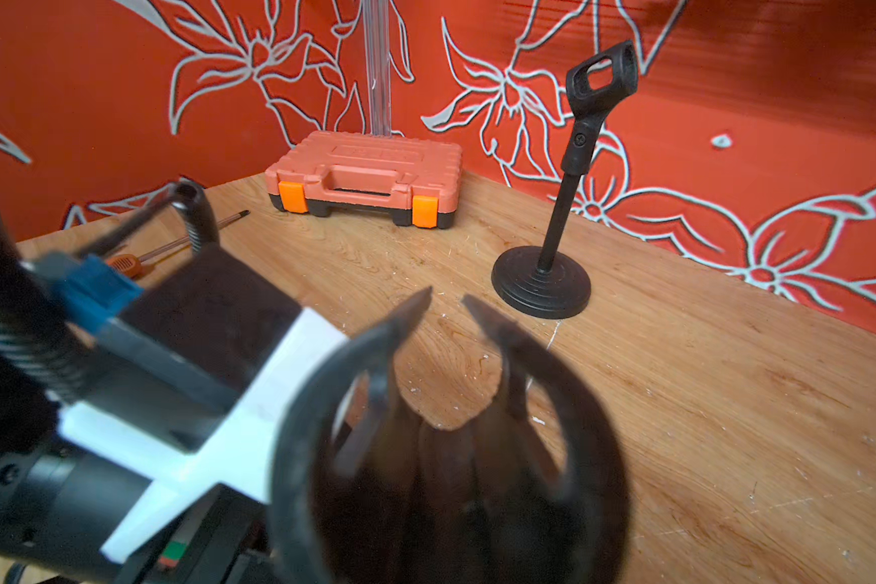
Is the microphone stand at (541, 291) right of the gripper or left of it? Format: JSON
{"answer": "right"}

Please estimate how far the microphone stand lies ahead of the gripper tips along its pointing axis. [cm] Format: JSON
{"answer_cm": 27}

